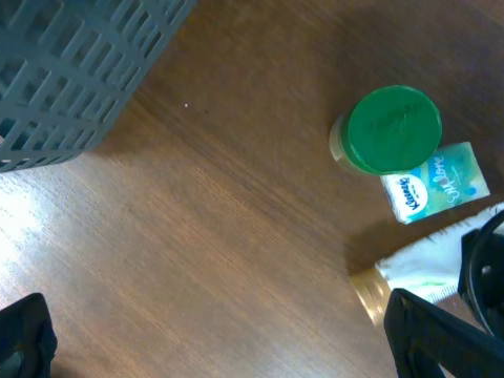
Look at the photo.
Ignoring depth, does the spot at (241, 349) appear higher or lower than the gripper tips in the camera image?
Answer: Lower
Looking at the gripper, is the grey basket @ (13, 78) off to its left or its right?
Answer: left
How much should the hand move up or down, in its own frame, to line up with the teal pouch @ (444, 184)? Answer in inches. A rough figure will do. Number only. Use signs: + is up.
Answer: -2
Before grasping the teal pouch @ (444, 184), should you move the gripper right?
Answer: Yes
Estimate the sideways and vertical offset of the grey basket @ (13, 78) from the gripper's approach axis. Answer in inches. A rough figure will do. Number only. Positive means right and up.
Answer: (-5, +2)
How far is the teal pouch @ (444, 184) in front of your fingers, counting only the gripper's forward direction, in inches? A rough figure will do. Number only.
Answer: 8
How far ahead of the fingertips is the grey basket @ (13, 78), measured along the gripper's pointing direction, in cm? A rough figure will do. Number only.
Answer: 12
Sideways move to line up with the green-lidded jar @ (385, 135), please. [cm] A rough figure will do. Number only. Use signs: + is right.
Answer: +12
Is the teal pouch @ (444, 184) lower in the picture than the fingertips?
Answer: No
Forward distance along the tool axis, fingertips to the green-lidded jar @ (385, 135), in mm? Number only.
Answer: 174
